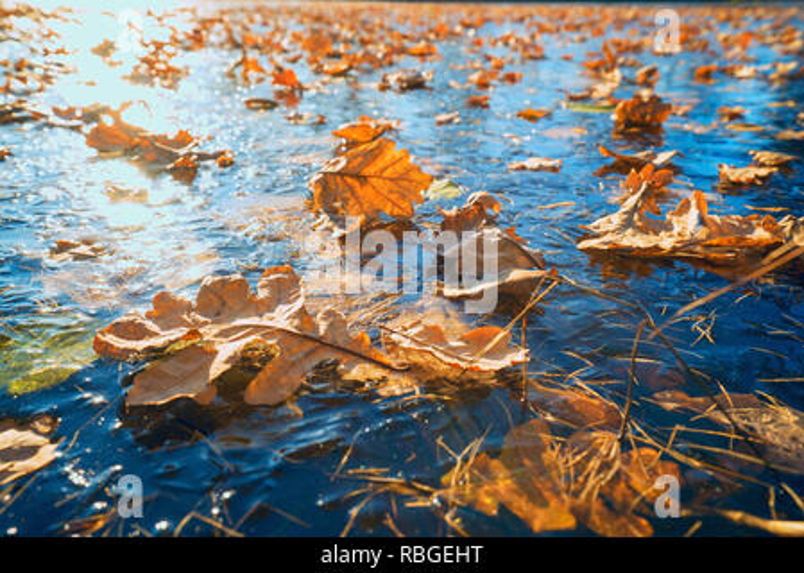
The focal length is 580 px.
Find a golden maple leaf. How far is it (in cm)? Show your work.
Position in the image: (369, 183)
Edge pixels: (310, 187), (432, 178)
Apparent size = sqrt((432 - 310)^2 + (187 - 178)^2) = 122 px
True size: about 7.0 cm
Distance from the camera = focal length * true size / apparent size = 580 * 7.0 / 122 = 33.3 cm
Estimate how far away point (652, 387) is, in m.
0.22
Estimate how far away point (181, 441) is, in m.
0.20
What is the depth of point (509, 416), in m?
0.21
